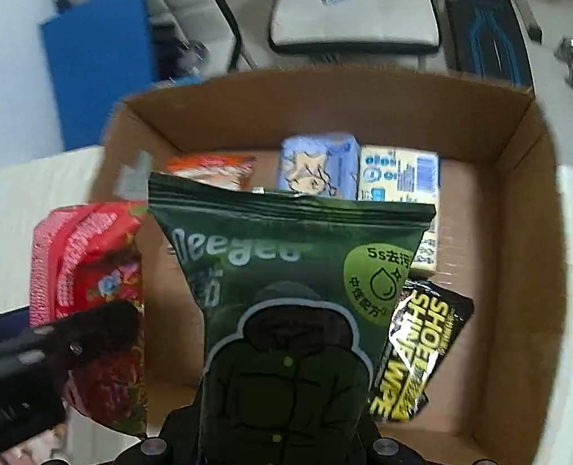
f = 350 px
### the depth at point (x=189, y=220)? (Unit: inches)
Roughly 2.6 inches

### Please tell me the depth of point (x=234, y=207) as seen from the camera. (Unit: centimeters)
Roughly 6.6 centimeters

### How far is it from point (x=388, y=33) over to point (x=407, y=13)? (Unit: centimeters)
Roughly 8.5 centimeters

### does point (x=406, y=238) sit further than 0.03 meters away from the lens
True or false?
True

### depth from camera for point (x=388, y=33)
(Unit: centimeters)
Roughly 64.8 centimeters

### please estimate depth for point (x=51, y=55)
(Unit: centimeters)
Roughly 63.2 centimeters

